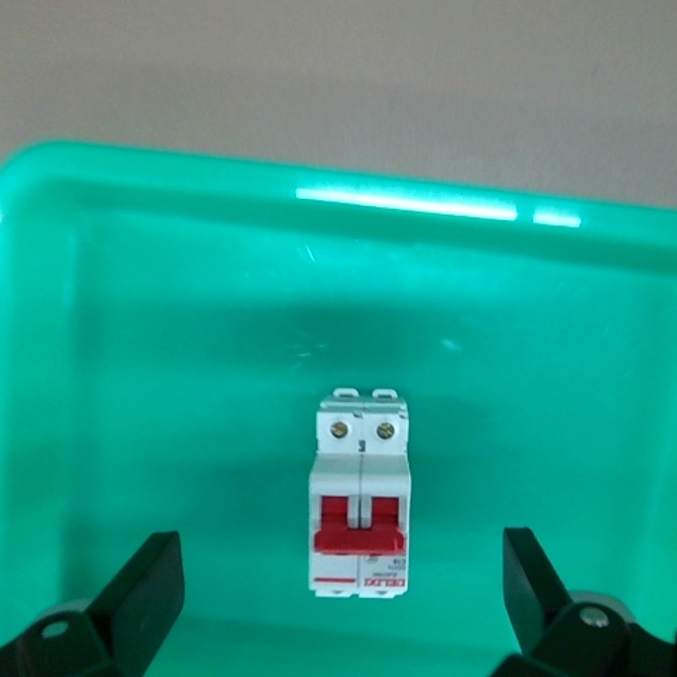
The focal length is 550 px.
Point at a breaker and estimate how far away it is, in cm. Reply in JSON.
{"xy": [361, 494], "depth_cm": 19.5}
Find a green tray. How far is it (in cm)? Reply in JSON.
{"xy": [66, 353], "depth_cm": 25.1}
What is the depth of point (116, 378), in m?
0.254
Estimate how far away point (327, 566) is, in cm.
19.4
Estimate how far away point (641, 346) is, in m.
0.251
